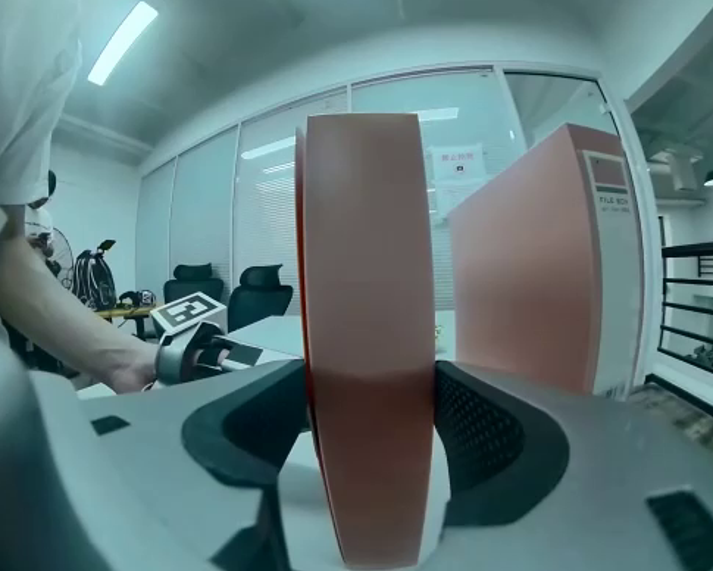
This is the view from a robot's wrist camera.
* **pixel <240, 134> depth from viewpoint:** 1.650 m
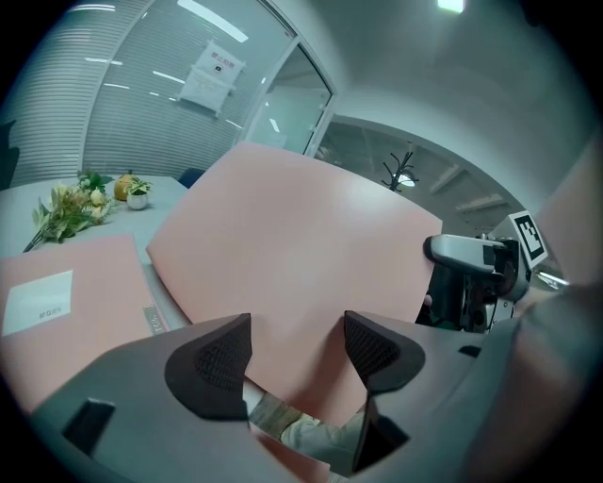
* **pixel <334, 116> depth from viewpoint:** 1.642 m
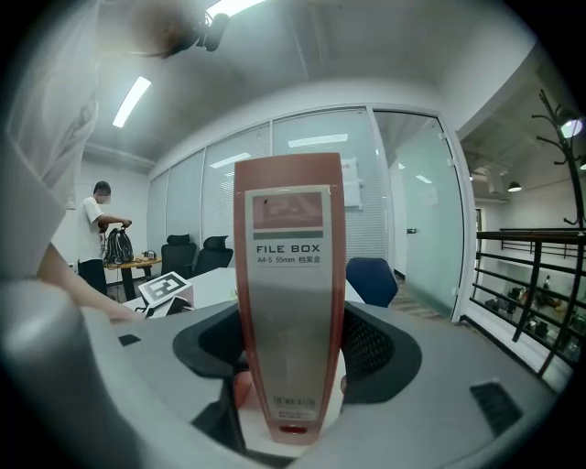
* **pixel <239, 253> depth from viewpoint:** 0.082 m
